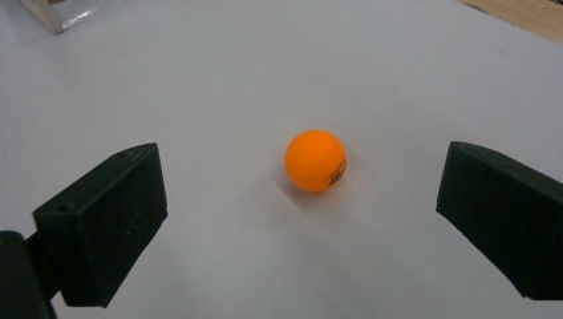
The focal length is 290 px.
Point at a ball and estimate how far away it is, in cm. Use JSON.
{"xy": [316, 160], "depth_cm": 17.5}
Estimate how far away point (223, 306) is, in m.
0.17
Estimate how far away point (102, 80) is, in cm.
27.5
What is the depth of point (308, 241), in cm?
18.3
